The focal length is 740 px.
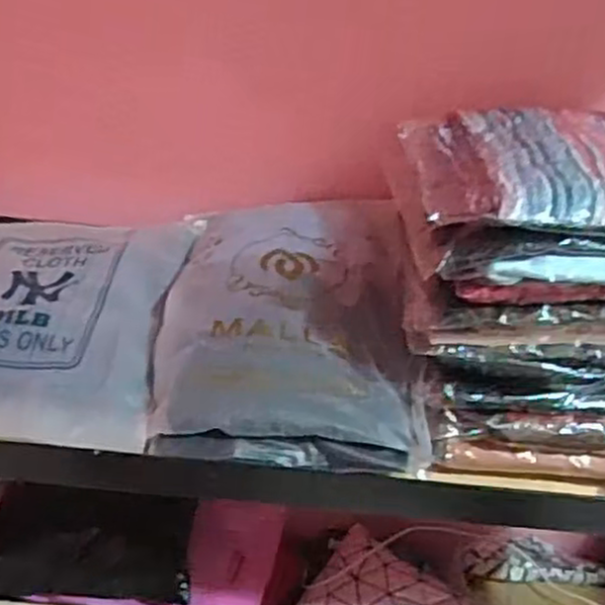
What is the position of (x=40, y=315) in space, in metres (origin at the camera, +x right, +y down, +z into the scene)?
(-0.262, 0.014, 0.741)

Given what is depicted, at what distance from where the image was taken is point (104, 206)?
3.565 feet

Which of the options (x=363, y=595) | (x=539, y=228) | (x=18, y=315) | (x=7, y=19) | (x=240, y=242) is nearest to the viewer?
(x=539, y=228)

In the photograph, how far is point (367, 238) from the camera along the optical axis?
0.841 meters

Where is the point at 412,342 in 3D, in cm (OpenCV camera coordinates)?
(9.8, 3.6, 66.1)

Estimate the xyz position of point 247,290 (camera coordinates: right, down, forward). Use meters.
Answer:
(-0.057, -0.012, 0.768)

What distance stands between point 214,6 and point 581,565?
1.067 m

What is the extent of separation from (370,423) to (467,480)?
123 mm

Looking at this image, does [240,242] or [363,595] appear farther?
[363,595]

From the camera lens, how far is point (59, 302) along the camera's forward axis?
76.3 cm

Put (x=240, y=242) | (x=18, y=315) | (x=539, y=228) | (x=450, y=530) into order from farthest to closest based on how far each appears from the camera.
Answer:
(x=450, y=530), (x=240, y=242), (x=18, y=315), (x=539, y=228)

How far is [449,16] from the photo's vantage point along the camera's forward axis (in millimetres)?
940

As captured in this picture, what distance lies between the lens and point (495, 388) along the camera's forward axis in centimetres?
68.4

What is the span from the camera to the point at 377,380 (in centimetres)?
72.0

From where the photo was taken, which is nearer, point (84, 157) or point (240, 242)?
point (240, 242)

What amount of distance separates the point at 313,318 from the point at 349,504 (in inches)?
25.38

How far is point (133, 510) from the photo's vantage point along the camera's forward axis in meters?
1.038

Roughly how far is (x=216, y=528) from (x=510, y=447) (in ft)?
2.000

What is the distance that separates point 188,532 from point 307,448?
49.2 centimetres

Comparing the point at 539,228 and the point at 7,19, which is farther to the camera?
the point at 7,19

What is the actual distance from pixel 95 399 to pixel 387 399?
275 mm

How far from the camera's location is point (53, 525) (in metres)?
0.987

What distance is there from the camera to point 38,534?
38.45 inches
